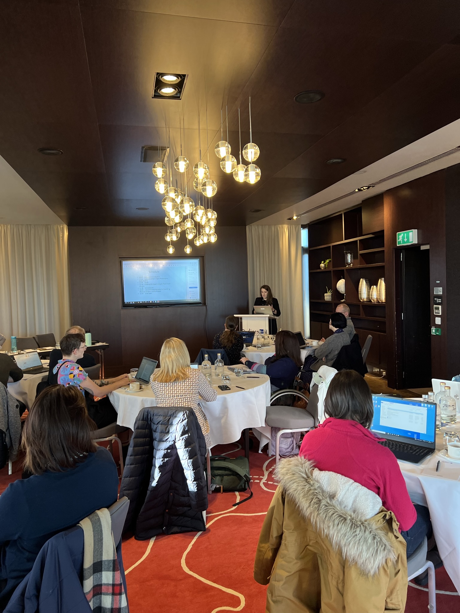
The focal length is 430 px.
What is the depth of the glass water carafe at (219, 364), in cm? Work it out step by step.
Opposite edges: (219, 353), (219, 376)
True size ≈ 26.7 cm
Size in the image = 376 - 353 = 23 px
Distance from the camera = focal length * true size / size in the image = 430 * 26.7 / 23 = 499.2 cm
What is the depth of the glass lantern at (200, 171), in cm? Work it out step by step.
Opposite edges: (200, 161), (200, 179)
True size ≈ 13.9 cm
Size in the image = 179 - 161 = 18 px
Distance from the camera = focal length * true size / size in the image = 430 * 13.9 / 18 = 332.1 cm
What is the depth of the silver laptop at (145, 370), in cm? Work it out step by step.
Opposite edges: (151, 358), (140, 384)
True size ≈ 27.1 cm
Size in the image = sqrt((151 - 140)^2 + (384 - 358)^2) = 28 px
Distance from the camera = focal length * true size / size in the image = 430 * 27.1 / 28 = 416.2 cm
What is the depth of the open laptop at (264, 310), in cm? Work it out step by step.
Opposite edges: (253, 309), (272, 310)
True size ≈ 34.8 cm
Size in the image = sqrt((272 - 253)^2 + (310 - 309)^2) = 19 px
Distance from the camera = focal length * true size / size in the image = 430 * 34.8 / 19 = 787.6 cm
